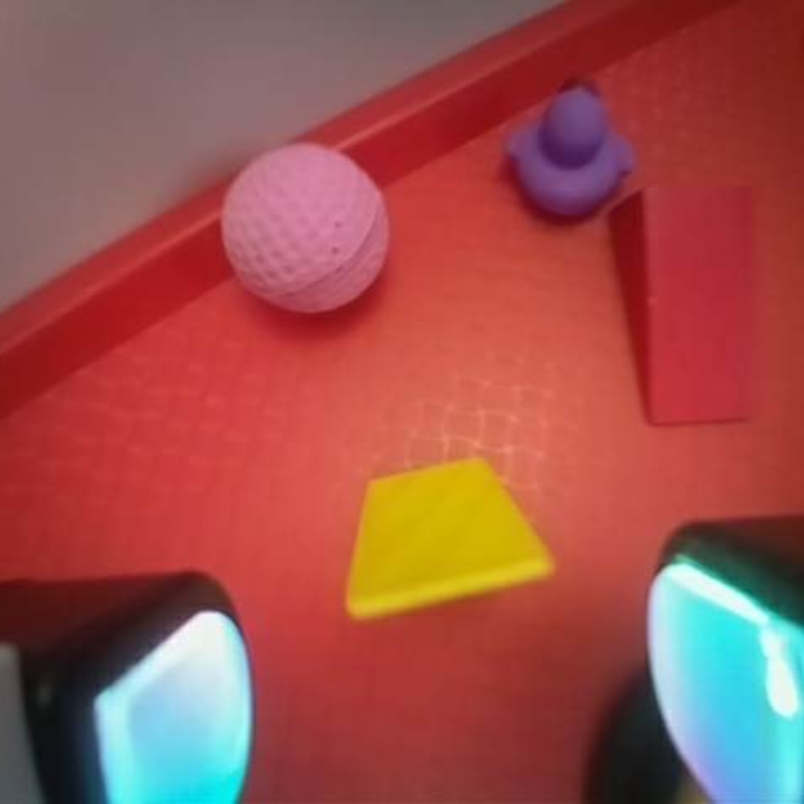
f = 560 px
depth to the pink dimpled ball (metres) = 0.115
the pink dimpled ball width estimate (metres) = 0.037
